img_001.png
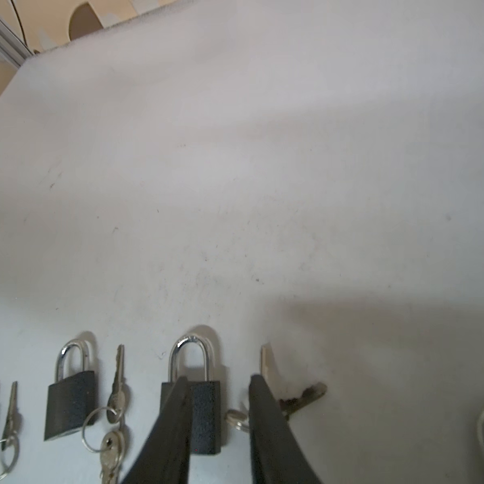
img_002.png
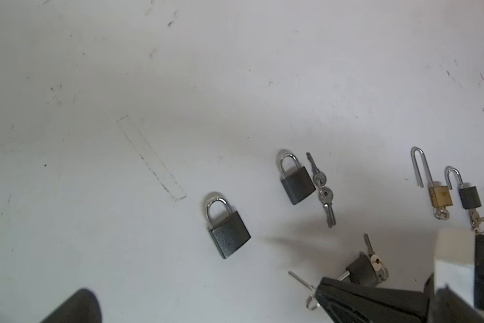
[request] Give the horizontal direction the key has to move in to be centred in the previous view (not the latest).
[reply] right
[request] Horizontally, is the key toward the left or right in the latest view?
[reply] right
